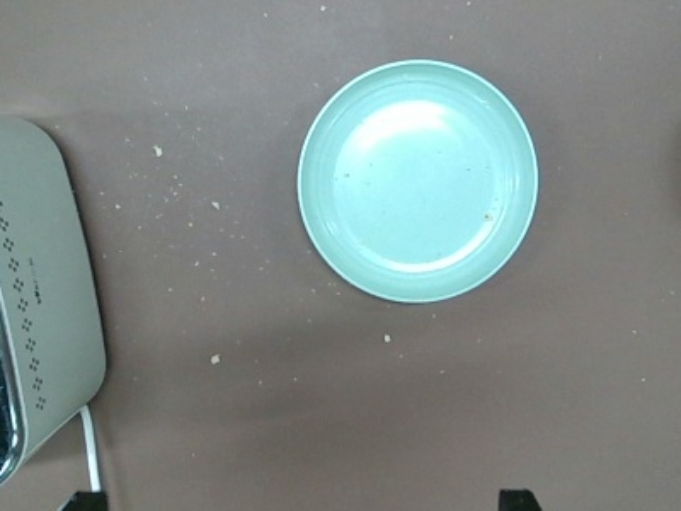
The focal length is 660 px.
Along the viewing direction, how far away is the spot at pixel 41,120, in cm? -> roughly 55.4 centimeters
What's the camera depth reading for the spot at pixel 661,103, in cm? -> roughly 56.7 centimeters
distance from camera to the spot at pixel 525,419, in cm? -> roughly 59.9 centimeters
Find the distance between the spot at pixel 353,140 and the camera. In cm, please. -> roughly 55.7 centimeters
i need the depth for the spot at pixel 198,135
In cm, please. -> roughly 55.9 centimeters
